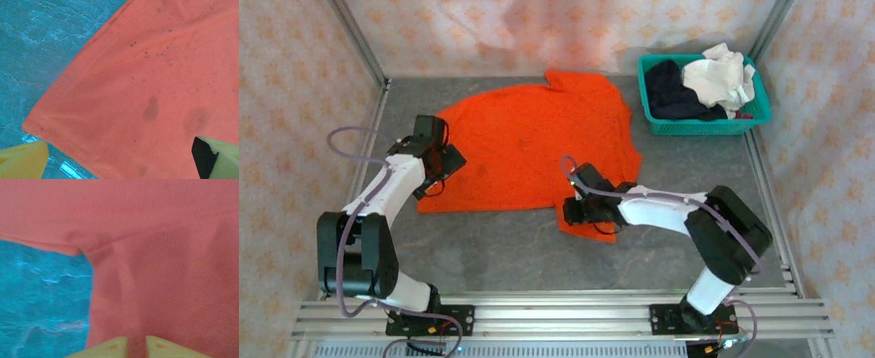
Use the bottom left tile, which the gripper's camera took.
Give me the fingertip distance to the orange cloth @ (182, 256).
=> 1.9in.
